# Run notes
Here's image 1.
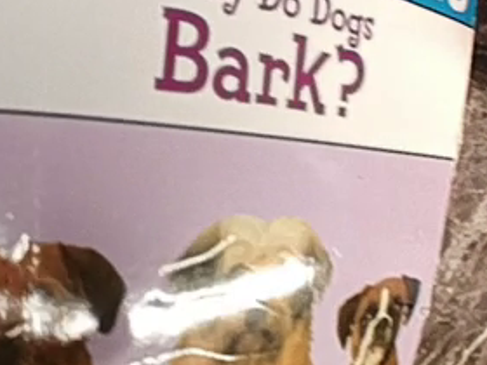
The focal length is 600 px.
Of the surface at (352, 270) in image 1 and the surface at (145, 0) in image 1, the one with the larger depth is the surface at (352, 270) in image 1.
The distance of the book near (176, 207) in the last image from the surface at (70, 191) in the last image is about 23 mm.
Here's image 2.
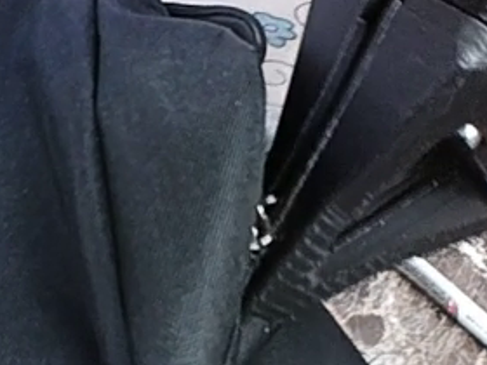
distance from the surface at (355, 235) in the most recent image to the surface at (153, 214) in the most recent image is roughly 50 mm
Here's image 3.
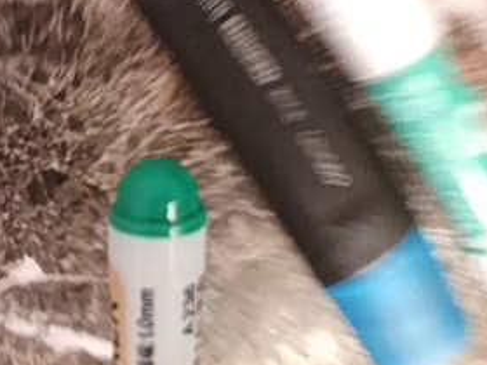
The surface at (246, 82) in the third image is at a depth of 113 mm.
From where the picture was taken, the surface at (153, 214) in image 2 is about 102 mm away.
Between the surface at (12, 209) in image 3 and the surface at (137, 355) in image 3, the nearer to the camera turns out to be the surface at (137, 355) in image 3.
